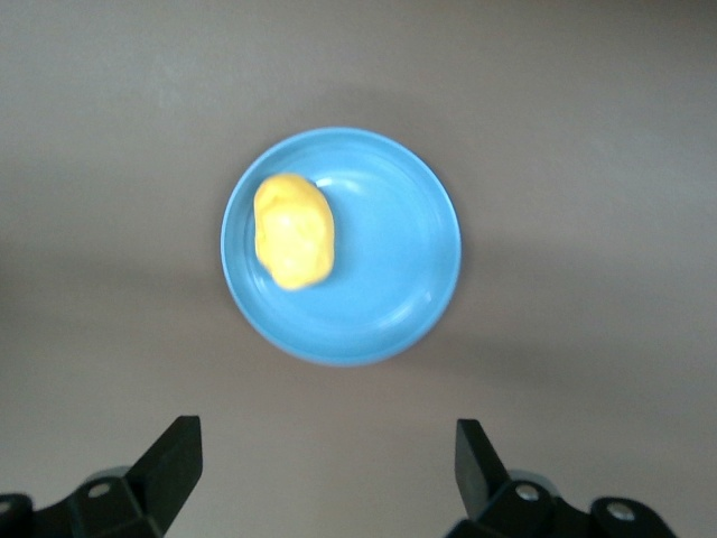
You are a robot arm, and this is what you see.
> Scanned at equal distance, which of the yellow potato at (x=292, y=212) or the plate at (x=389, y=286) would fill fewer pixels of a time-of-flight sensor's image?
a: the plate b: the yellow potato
b: the yellow potato
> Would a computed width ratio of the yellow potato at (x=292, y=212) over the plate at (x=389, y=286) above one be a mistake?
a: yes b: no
a: yes
